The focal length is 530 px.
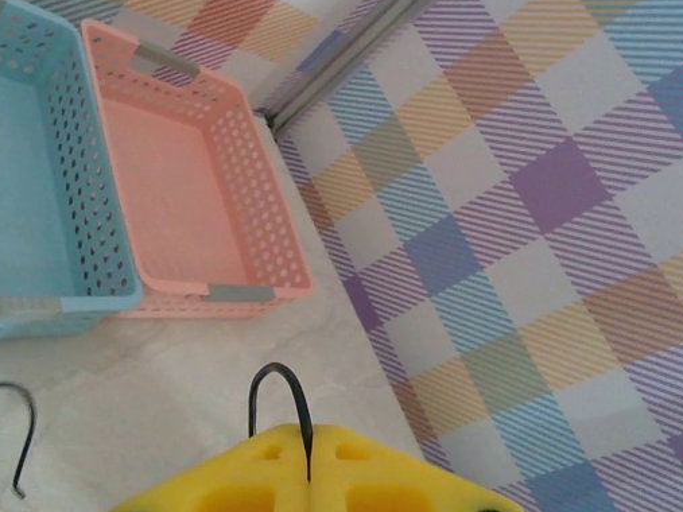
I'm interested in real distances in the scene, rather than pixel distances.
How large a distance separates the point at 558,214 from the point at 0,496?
24.72 inches

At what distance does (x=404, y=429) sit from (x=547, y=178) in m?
0.363

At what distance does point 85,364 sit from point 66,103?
9.45 inches

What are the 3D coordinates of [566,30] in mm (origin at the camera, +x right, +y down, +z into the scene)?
(271, -273, 653)

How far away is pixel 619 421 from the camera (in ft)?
2.090

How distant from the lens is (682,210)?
597 mm

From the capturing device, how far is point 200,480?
2.79 inches

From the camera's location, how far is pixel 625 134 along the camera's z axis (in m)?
0.624

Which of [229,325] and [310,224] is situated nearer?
[229,325]

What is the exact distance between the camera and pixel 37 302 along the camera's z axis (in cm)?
31.7

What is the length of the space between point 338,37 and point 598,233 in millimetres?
450

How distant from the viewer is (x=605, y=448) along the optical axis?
64.6 centimetres

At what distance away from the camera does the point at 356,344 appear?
702 millimetres

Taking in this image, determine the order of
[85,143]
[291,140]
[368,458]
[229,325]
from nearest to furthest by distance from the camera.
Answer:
[368,458], [85,143], [229,325], [291,140]

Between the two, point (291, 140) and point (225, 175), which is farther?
point (291, 140)

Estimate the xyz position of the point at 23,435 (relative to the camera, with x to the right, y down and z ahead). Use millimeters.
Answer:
(-220, 125, 350)

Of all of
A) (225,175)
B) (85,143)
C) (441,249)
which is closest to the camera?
(85,143)

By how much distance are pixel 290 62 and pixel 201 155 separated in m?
0.237

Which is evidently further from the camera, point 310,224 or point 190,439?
point 310,224

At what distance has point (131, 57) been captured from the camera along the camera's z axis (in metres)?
0.539

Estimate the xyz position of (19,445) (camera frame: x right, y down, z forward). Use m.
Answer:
(-0.221, 0.130, 0.346)

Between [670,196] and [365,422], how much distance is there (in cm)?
42.6

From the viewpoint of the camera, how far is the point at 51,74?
19.24 inches
